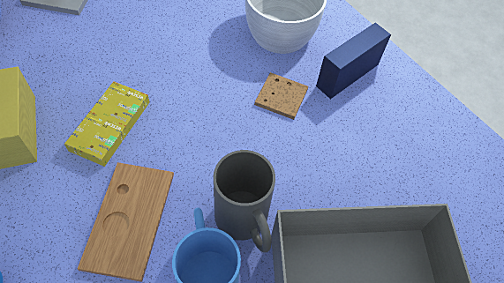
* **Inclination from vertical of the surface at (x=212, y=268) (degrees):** 90
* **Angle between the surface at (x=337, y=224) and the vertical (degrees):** 0
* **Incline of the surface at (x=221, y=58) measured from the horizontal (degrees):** 0
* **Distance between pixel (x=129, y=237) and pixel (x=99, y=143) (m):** 0.14
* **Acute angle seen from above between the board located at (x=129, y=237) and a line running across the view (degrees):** 80
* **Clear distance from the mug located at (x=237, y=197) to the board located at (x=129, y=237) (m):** 0.06
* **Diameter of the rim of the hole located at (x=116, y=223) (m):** 0.03
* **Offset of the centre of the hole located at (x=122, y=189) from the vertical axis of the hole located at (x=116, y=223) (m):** 0.05
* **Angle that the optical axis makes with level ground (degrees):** 59
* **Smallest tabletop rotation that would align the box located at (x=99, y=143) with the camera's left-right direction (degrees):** 67
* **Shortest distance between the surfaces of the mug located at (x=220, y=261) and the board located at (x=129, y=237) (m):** 0.04
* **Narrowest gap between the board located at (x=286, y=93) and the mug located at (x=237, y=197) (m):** 0.13
